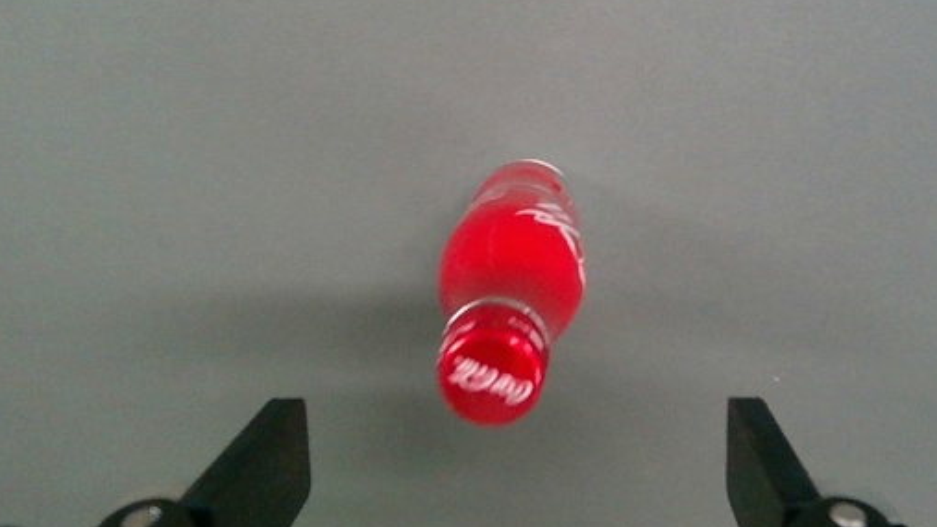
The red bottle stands 0.191 meters high.
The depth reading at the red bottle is 0.206 meters.
